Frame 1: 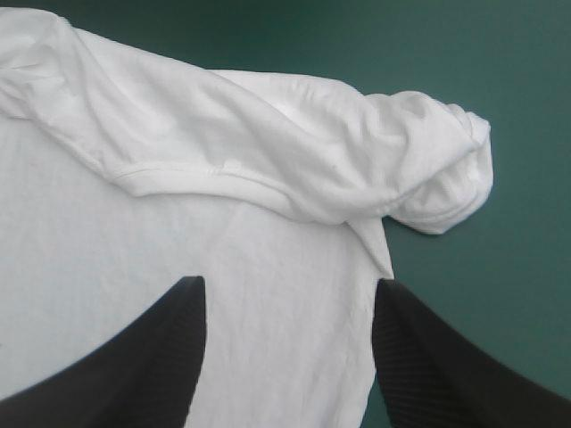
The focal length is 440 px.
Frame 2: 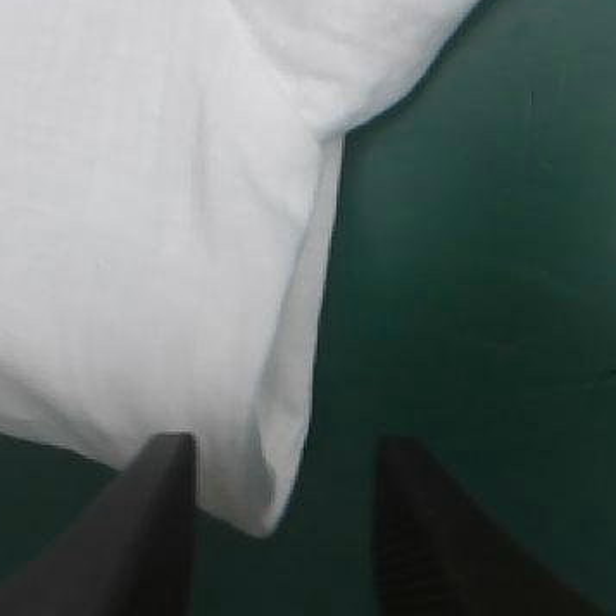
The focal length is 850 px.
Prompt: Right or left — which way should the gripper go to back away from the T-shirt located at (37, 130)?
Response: Right

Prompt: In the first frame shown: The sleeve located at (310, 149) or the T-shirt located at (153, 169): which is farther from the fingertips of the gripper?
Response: The T-shirt

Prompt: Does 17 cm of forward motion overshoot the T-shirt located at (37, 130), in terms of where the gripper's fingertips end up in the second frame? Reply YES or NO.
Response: YES

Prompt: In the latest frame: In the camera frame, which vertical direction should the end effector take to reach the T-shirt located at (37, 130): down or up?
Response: Up

